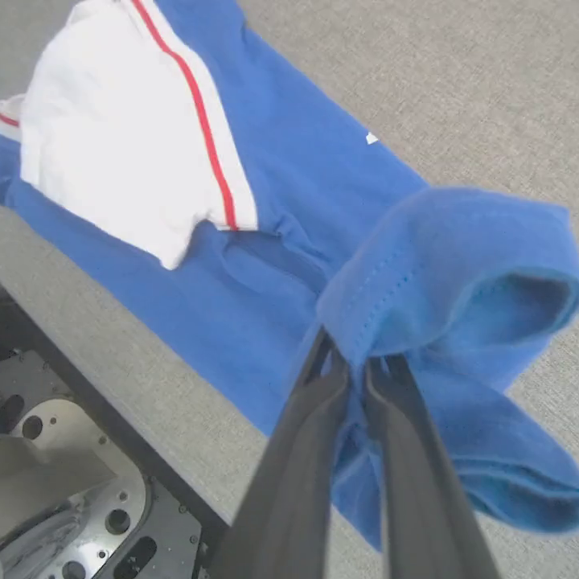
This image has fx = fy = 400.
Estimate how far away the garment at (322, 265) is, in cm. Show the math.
Actual size ≈ 15.8 cm
Opposite edges: (235, 404), (393, 155)
Size in pixels = √((393 − 235)² + (404 − 155)²) = 295 px
Distance = focal length × actual size ÷ size in pixels = 400 × 15.8 ÷ 295 = 21.4 cm
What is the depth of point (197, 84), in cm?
21.6
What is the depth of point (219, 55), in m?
0.22
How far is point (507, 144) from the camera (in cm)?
21.8
